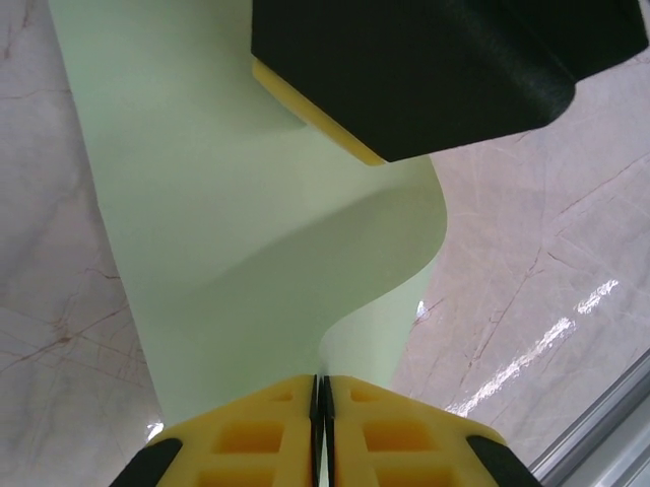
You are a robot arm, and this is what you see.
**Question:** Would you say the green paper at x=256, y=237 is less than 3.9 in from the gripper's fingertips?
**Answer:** Yes

